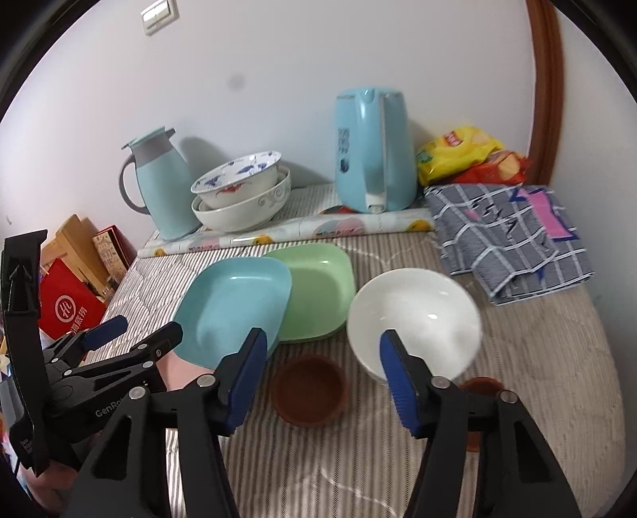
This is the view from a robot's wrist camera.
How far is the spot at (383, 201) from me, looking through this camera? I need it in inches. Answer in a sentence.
The spot at (383, 201) is at a depth of 14.4 inches.
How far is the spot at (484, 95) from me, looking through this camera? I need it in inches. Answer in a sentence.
The spot at (484, 95) is at a depth of 12.9 inches.
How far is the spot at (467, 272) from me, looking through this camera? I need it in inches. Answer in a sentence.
The spot at (467, 272) is at a depth of 11.5 inches.
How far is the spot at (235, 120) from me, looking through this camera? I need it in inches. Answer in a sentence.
The spot at (235, 120) is at a depth of 16.6 inches.
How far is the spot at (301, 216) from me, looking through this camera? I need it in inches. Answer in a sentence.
The spot at (301, 216) is at a depth of 17.3 inches.
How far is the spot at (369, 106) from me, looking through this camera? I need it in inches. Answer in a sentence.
The spot at (369, 106) is at a depth of 9.8 inches.
